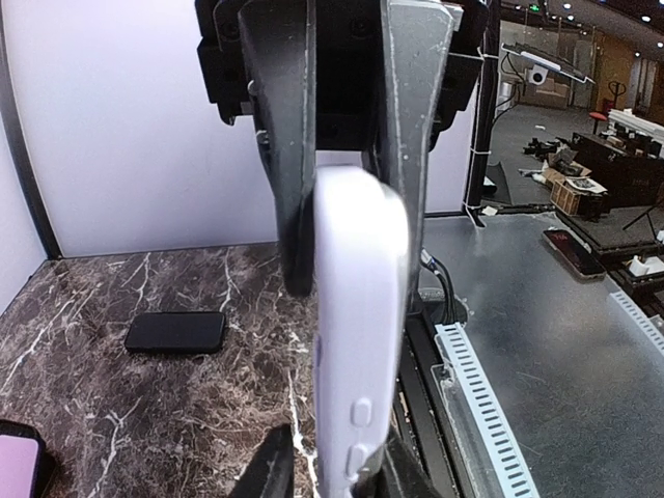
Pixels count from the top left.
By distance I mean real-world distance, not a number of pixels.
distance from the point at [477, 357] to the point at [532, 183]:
3189 millimetres.
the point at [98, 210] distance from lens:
695 millimetres.
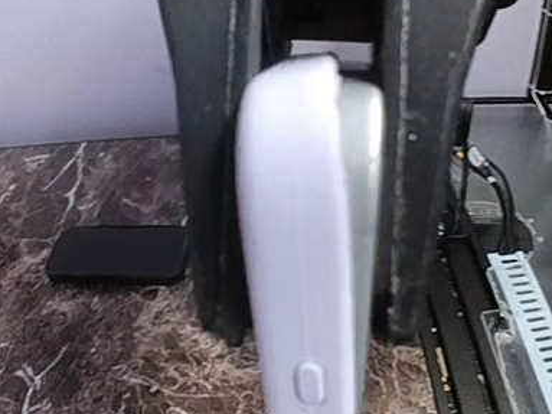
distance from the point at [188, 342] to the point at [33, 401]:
146 millimetres.
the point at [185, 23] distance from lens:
63 millimetres.
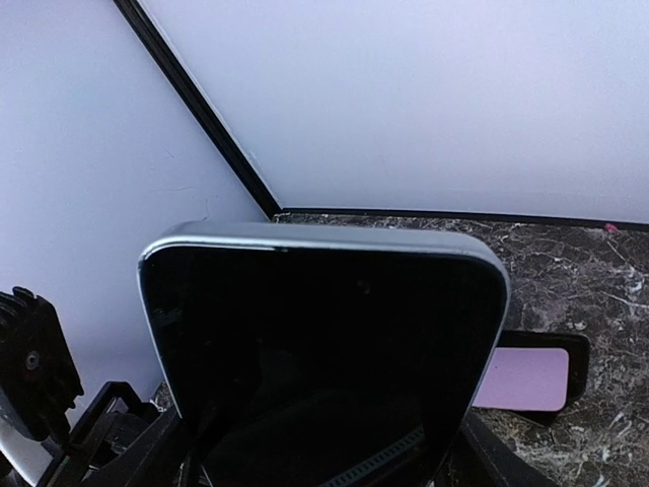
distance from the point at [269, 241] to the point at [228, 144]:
747 millimetres.
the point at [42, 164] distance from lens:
463 millimetres.
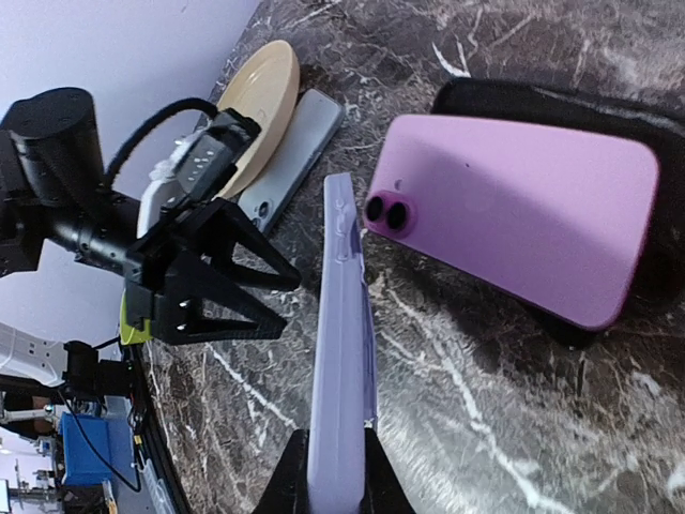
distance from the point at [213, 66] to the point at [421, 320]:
624 millimetres.
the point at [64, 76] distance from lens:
459 millimetres.
